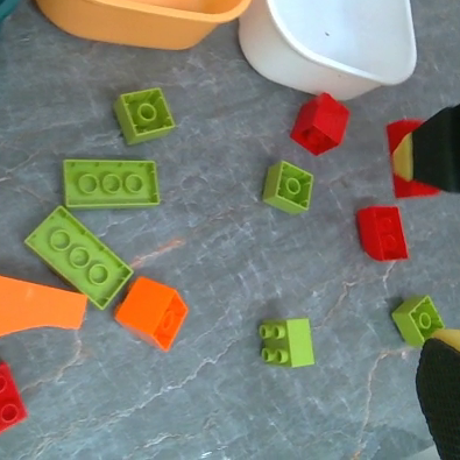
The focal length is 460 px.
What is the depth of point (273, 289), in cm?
35.4
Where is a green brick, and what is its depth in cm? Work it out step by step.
Pixel: (290, 344)
Opposite edges: (262, 345), (311, 341)
Span in the image = √((311 − 262)² + (345 − 341)²) = 49 px
True span ≈ 3.6 cm
Depth = focal length × true span ÷ span in the image = 460 × 3.6 ÷ 49 = 33.8 cm
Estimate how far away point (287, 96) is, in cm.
41.8
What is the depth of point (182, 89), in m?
0.369
